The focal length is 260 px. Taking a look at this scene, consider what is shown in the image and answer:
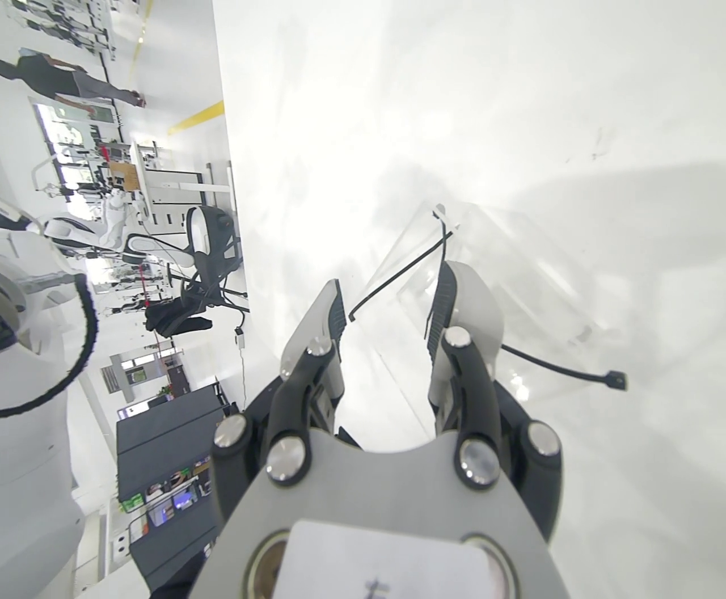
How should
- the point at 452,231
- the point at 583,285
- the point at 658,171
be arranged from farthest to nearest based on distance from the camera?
the point at 452,231 → the point at 583,285 → the point at 658,171

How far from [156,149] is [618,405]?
5.702 m

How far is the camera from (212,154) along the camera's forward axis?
8.432 feet

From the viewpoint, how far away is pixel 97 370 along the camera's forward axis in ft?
13.179

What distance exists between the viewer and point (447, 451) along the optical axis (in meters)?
0.062

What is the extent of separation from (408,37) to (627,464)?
0.249m

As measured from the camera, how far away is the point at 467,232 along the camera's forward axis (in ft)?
0.478

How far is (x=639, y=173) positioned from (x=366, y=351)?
21.1cm

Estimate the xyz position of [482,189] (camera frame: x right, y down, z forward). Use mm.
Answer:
(52, -49, 135)

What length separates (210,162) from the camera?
8.736 feet

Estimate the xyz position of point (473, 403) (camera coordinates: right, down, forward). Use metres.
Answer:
(0.024, 0.034, 0.069)

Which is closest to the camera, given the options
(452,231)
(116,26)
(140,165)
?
(452,231)

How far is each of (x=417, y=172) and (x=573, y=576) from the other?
247mm

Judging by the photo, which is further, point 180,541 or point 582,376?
point 180,541

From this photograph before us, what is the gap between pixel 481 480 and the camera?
0.056 meters

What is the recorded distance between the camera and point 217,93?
7.116ft

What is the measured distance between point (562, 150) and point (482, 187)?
36mm

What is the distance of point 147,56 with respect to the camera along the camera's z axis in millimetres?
3510

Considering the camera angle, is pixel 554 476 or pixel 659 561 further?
pixel 659 561

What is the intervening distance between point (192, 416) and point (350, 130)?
5.110m

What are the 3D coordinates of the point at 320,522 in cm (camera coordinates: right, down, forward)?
(-1.3, 5.0, 5.2)

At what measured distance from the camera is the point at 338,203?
22.8 centimetres
